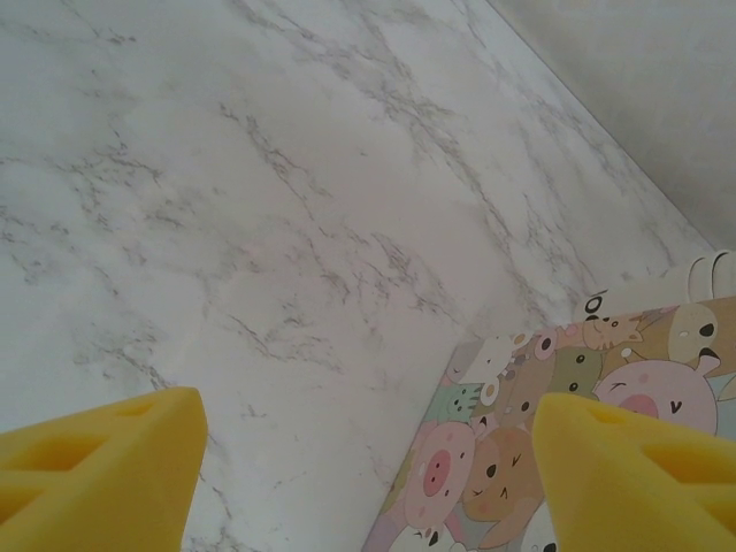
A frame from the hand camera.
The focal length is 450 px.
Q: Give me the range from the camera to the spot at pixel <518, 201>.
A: 43 cm
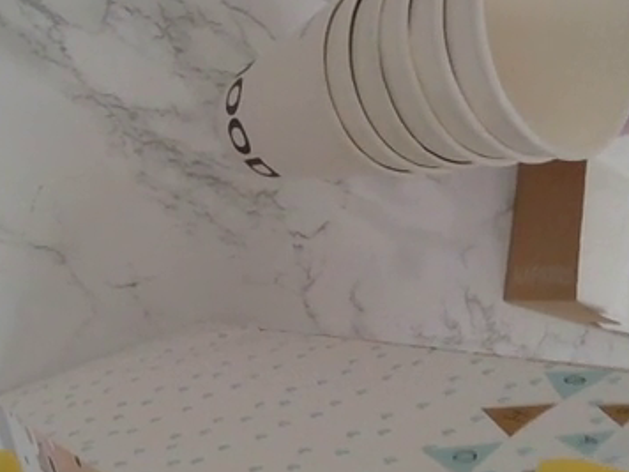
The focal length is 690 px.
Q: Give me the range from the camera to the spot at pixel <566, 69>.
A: 27 cm
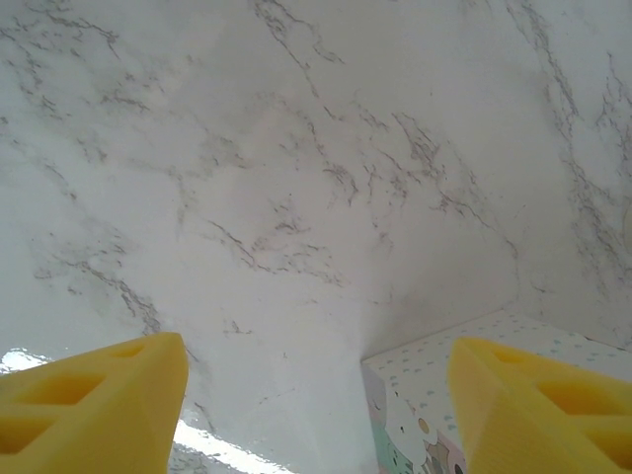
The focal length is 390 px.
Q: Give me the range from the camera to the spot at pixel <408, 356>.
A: 23 cm
